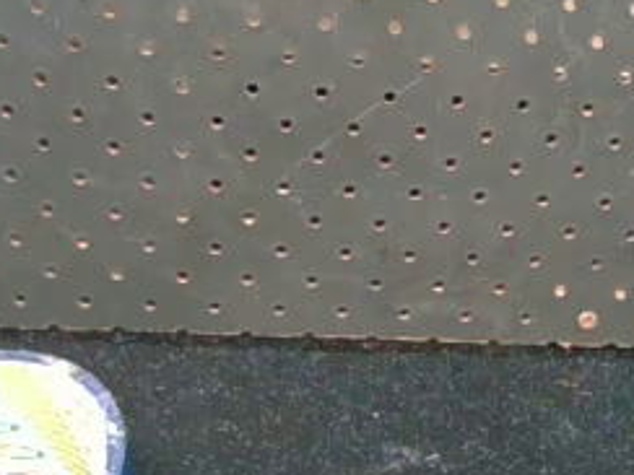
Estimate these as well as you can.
- How far does pixel (313, 367) lie from the point of view of this shot? (in m)
- 0.344 m
- How far does pixel (354, 14) lie from the point of view of this shot? (in m)
- 0.306 m
- How far does pixel (611, 302) lie from the point of view of this shot? (in m)
- 0.348 m
- How far does pixel (190, 359) lie from the point of view of this shot? (in m)
- 0.345 m
- How far does pixel (611, 442) lie from the point of view of this shot? (in m)
- 0.313 m
- How far does pixel (201, 22) lie from the point of view of this shot? (in m)
- 0.308 m
- Can you tell if pixel (193, 185) is more than 0.64 m away from the camera? True or false?
- false
